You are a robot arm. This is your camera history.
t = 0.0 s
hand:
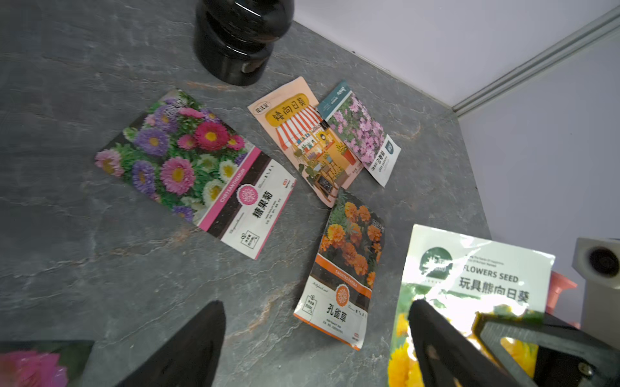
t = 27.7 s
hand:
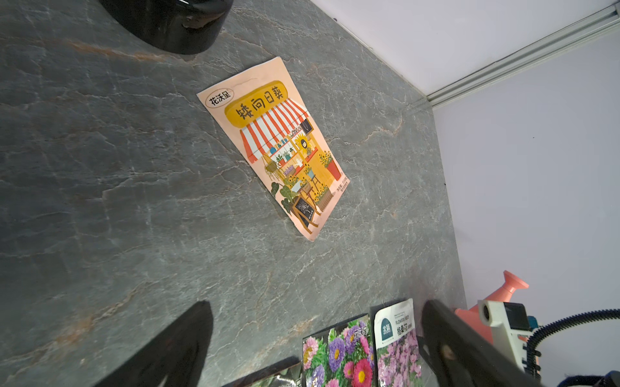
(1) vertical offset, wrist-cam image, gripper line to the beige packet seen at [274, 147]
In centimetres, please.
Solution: 2.1 centimeters up.
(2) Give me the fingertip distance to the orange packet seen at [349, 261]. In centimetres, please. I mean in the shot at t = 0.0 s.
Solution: About 21.3 centimeters.
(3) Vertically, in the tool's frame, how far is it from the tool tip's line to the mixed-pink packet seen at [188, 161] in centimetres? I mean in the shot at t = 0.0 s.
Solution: 0.9 centimeters up.
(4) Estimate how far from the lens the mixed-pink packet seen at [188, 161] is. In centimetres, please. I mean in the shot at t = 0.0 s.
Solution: About 23.5 centimeters.
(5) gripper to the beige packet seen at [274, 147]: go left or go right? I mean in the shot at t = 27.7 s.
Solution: Left.
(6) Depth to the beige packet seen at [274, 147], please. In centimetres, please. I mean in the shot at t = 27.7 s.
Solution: About 23.3 centimeters.
